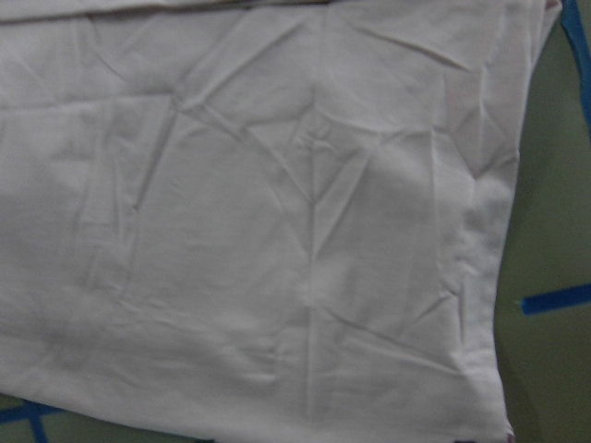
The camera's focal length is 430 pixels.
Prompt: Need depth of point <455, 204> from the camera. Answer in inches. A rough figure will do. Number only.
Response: 9

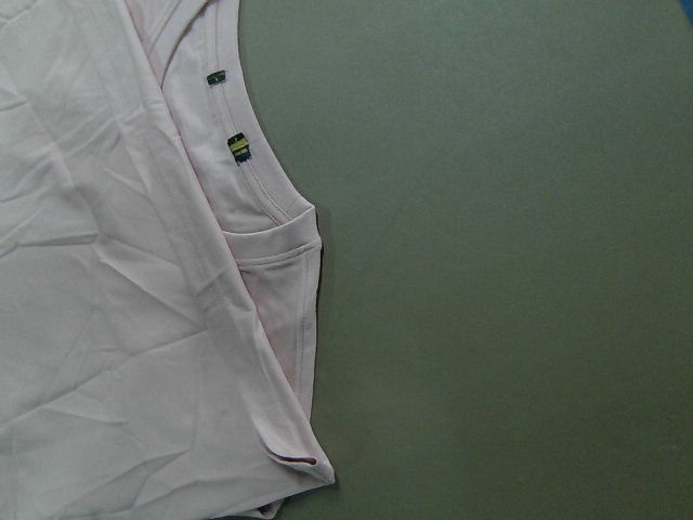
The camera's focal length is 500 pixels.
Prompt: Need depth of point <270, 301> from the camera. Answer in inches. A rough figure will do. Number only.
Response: 12

